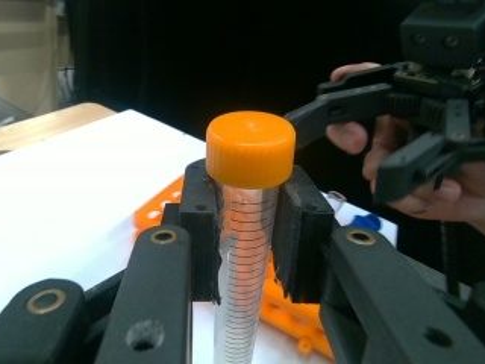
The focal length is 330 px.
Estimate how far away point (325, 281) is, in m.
0.08
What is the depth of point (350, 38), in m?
0.91
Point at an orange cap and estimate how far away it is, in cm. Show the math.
Location: (250, 135)
Edges: (206, 150), (293, 150)
Size in the image = 293 - 206 = 87 px
Physical size ~ 2.3 cm
Depth = focal length * physical size / size in the image = 330 * 2.3 / 87 = 8.7 cm
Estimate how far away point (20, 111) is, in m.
1.92
